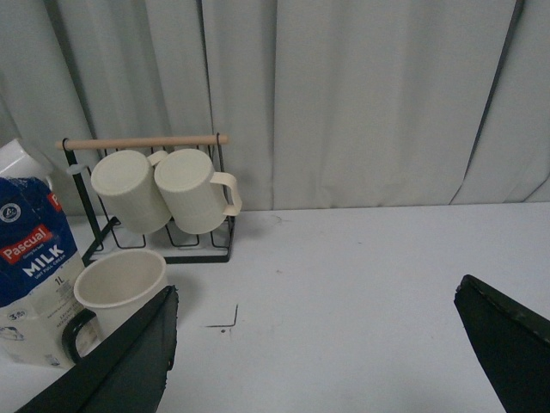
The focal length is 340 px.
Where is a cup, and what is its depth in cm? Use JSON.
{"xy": [187, 181], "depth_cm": 42.0}
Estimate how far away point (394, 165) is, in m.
0.584
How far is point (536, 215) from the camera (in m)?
0.611
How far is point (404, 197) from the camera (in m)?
0.633
